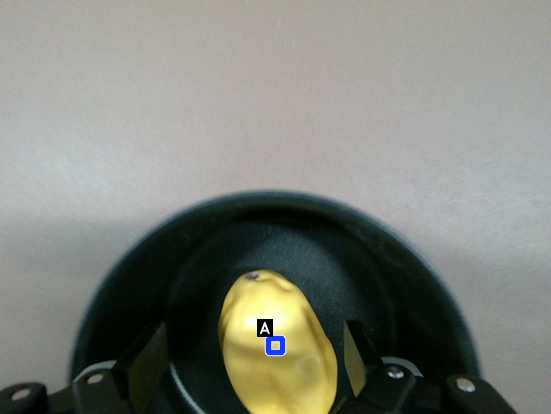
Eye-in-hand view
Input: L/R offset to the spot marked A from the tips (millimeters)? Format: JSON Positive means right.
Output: {"right_mm": 10}
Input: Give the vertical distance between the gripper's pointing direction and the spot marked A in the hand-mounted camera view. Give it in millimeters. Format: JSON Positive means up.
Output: {"up_mm": -10}
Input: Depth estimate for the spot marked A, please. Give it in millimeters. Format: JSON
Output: {"value_mm": 168}
